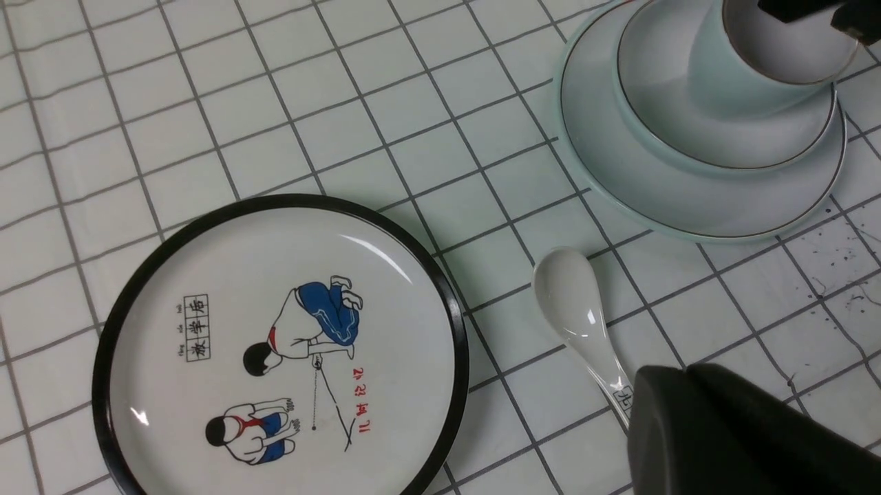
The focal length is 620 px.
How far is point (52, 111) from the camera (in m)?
0.386
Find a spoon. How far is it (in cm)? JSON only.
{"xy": [564, 279], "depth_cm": 34.7}
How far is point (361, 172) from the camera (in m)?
0.381
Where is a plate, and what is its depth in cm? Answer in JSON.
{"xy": [279, 386], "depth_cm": 33.0}
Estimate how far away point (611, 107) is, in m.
0.386
